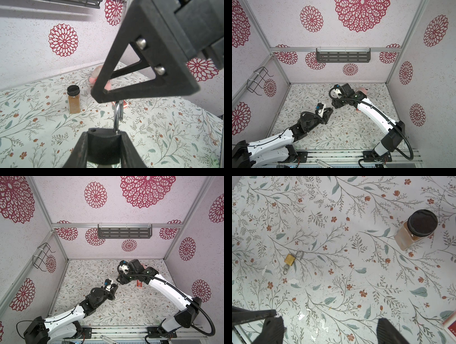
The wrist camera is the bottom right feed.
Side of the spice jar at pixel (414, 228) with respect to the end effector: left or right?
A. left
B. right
B
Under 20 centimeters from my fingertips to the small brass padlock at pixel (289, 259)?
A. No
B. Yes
A
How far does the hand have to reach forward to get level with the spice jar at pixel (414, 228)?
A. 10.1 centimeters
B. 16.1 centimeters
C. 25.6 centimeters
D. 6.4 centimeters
B
